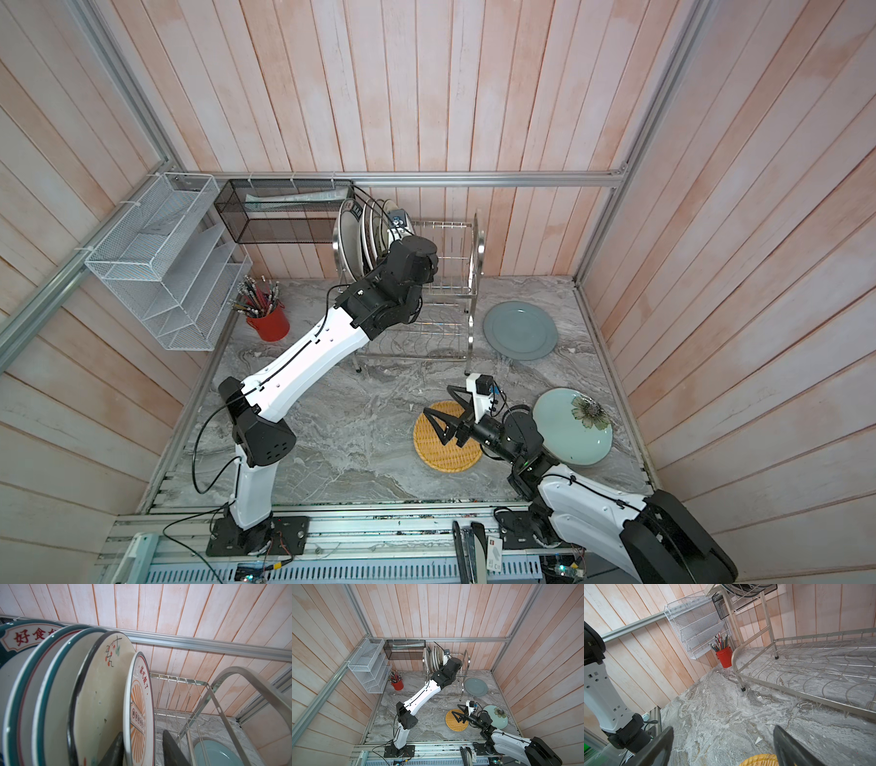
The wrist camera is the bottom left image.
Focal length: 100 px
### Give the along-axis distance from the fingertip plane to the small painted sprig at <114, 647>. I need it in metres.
0.059 metres from the fingertips.

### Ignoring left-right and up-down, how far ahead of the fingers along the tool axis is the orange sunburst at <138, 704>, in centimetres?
Something like 6.1 centimetres.

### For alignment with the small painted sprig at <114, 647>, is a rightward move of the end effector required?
no

